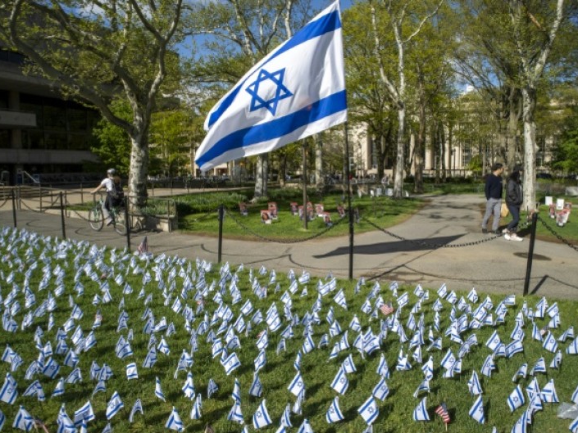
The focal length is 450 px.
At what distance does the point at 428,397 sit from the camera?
4.03 m

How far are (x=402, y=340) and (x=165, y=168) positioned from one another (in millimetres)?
50764

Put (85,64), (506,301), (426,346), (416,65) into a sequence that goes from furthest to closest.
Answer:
1. (416,65)
2. (85,64)
3. (506,301)
4. (426,346)

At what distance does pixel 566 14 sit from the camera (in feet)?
63.5

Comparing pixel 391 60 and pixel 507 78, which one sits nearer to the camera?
pixel 507 78

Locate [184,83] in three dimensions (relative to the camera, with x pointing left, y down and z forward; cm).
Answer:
(509, -648, 2185)

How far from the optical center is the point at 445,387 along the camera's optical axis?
13.8 ft

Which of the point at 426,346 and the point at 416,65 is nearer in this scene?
the point at 426,346

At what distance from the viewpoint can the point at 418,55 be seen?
96.4 feet

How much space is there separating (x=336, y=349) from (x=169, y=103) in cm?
2449

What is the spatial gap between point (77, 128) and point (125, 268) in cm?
5173

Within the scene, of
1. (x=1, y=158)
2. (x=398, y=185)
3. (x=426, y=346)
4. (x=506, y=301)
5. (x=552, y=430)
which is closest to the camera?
(x=552, y=430)

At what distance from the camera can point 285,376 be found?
4371 millimetres

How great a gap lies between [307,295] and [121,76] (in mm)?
11172

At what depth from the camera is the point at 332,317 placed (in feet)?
18.5

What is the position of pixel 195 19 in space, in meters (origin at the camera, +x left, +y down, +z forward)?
(4.26, -8.99, 20.51)

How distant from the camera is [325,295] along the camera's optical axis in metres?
7.02

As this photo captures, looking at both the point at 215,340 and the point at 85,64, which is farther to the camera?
the point at 85,64

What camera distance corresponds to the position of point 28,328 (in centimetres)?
562

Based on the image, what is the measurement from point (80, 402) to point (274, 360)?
1.84m

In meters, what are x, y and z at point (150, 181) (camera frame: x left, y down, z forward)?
(12.63, -3.21, 41.05)

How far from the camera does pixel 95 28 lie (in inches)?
623

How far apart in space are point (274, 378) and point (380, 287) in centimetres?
353
